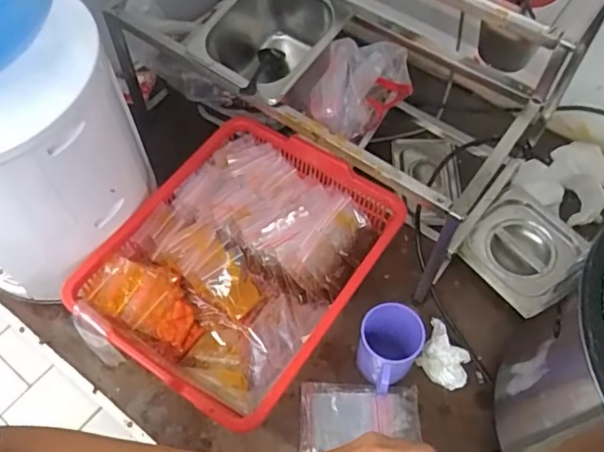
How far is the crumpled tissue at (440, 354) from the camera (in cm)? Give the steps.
Edges: (433, 318), (460, 389)
Real span: about 10.3 cm
Span in the image = sqrt((460 - 433)^2 + (389 - 318)^2) = 76 px
Focal length: about 540 px
Distance from the camera = focal length * real span / span in the image = 540 * 10.3 / 76 = 73.2 cm
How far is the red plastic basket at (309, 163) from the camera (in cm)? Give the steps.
Edges: (314, 145), (149, 372)
Real span: about 39.9 cm
Span in the image = sqrt((314 - 149)^2 + (372 - 145)^2) = 281 px
Distance from the camera = focal length * real span / span in the image = 540 * 39.9 / 281 = 76.7 cm
